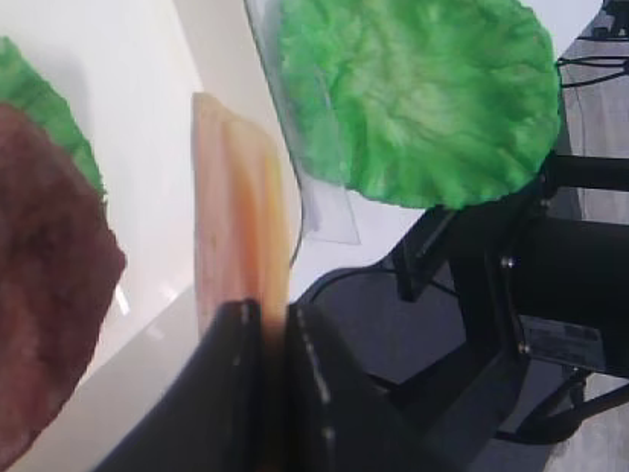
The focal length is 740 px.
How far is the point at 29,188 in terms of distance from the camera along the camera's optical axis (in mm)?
174

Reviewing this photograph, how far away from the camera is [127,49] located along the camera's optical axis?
0.796 ft

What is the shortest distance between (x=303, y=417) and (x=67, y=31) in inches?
6.90

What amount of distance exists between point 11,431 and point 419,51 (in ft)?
0.65

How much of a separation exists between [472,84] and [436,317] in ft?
4.99

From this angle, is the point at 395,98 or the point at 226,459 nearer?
the point at 226,459

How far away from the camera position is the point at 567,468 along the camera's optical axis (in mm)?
2878

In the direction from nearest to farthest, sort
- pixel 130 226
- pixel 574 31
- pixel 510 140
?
pixel 130 226 < pixel 510 140 < pixel 574 31

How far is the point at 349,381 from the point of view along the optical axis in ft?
0.31

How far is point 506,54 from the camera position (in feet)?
0.89

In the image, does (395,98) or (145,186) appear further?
(395,98)

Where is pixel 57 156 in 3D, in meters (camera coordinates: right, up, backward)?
(-0.063, 0.020, -0.180)

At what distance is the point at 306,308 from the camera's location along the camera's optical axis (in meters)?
0.12

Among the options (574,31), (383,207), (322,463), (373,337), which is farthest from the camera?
(373,337)

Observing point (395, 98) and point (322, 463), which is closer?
point (322, 463)

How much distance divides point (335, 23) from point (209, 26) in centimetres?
6.2

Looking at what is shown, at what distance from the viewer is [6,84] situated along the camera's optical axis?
7.26 inches

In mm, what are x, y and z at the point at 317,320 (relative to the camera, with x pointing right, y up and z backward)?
(0, -12, -111)

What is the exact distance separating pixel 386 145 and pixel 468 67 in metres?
0.05

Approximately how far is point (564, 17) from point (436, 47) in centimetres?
32.3

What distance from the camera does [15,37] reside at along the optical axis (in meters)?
0.21

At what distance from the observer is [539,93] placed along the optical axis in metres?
0.27

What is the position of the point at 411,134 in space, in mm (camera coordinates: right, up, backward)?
(41, 42, -313)
